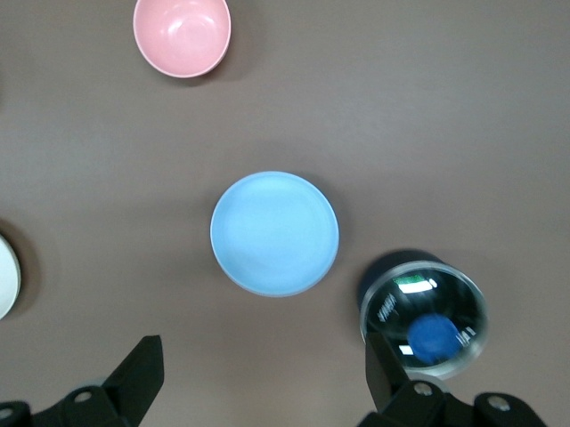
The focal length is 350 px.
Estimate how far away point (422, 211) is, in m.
0.528
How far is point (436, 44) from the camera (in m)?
0.485
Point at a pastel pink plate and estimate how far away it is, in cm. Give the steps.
Pixel: (181, 35)
Endpoints: (135, 39), (229, 39)
Size in the image = 229 - 135 = 94 px
Real size: about 13.2 cm
Depth = focal length * real size / size in the image = 350 * 13.2 / 94 = 49.1 cm
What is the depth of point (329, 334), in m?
0.577
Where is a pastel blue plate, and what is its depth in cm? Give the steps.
Pixel: (273, 229)
Endpoints: (210, 234), (338, 234)
Size in the image = 338 - 210 = 128 px
Real size: about 20.0 cm
Depth = focal length * real size / size in the image = 350 * 20.0 / 128 = 54.7 cm
